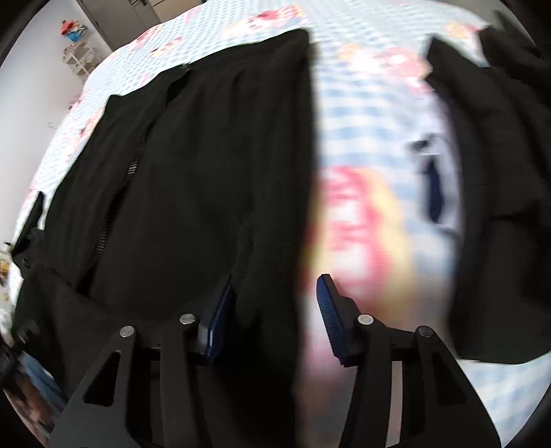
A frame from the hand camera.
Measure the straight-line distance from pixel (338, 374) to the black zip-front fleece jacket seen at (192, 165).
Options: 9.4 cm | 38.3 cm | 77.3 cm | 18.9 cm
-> 18.9 cm
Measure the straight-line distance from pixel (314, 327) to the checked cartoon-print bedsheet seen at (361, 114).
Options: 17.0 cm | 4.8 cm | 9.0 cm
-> 17.0 cm
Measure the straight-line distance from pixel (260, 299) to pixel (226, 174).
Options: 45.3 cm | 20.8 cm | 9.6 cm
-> 9.6 cm
